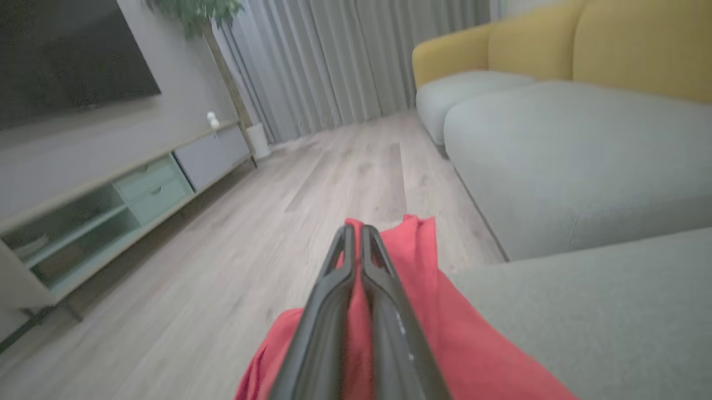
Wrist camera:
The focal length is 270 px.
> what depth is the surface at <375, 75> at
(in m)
3.21 m.
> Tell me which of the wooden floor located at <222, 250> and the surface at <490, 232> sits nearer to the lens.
The surface at <490, 232>.
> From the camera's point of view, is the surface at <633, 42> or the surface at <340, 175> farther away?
The surface at <340, 175>.
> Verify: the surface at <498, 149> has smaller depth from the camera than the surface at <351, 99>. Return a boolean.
True
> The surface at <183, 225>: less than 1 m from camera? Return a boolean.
False
